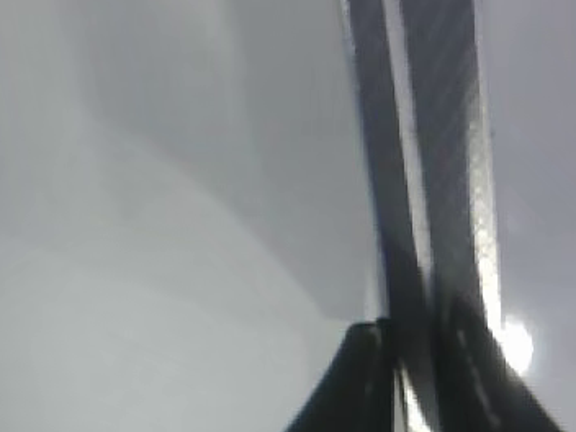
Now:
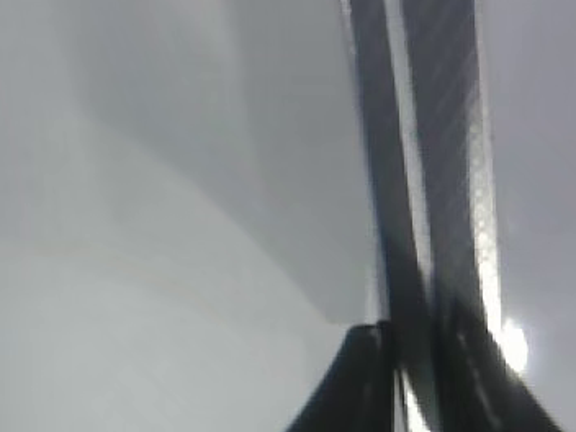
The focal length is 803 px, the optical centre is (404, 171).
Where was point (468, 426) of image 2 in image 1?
on the gripper
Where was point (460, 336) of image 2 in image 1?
on the gripper
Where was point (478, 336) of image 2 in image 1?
on the gripper
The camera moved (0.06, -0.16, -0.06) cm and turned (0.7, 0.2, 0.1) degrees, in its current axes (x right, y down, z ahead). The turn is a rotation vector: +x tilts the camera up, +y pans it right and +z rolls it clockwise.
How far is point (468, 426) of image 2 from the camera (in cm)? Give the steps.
In image 1: it moves with the camera, so can't triangulate
Depth ≈ 8.9 cm
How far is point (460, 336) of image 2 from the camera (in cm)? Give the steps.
In image 1: it moves with the camera, so can't triangulate
Depth ≈ 11.0 cm
